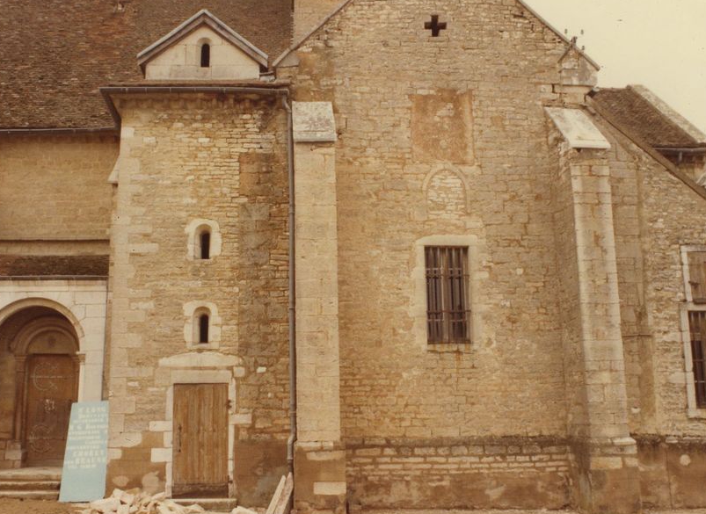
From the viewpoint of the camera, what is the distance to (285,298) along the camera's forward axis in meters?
11.7

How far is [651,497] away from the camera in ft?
37.3

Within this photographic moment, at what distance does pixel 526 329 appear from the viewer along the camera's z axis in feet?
38.9

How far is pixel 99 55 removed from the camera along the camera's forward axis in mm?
16280

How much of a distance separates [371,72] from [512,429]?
644cm

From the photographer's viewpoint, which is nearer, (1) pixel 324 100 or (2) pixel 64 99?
(1) pixel 324 100

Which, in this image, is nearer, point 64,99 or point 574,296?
point 574,296

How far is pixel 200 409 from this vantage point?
11368 millimetres

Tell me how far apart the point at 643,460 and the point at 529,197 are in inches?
183

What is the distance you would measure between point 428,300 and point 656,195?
175 inches

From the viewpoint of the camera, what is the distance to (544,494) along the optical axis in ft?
37.1

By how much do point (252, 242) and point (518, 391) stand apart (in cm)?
500

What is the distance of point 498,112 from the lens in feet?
41.0

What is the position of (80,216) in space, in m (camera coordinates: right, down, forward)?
(-5.51, -0.82, 14.29)

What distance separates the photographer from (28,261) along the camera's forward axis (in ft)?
45.2

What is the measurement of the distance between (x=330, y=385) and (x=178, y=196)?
4.19 m

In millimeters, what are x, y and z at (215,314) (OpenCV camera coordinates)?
(-2249, 951, 11640)

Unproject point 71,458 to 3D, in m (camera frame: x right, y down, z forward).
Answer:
(-4.56, 3.26, 11.48)

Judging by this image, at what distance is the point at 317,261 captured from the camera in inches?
425

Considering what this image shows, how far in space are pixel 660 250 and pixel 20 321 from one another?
1185 centimetres
